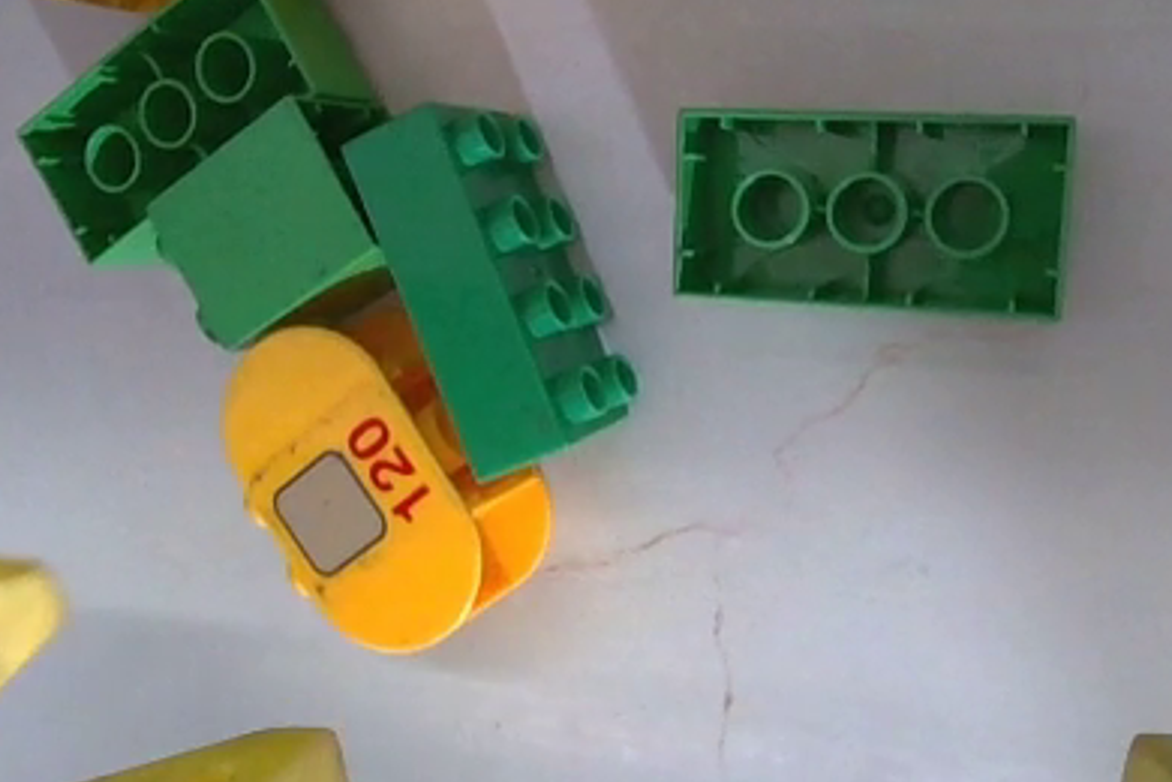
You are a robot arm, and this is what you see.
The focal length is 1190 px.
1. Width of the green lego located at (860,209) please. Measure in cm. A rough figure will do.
Roughly 3 cm
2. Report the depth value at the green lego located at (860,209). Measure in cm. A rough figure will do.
Roughly 19 cm
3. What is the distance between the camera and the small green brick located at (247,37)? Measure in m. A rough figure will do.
Roughly 0.22 m
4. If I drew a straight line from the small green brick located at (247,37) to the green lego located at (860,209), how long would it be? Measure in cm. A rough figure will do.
Roughly 12 cm
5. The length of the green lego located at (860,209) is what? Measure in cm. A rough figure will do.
Roughly 6 cm
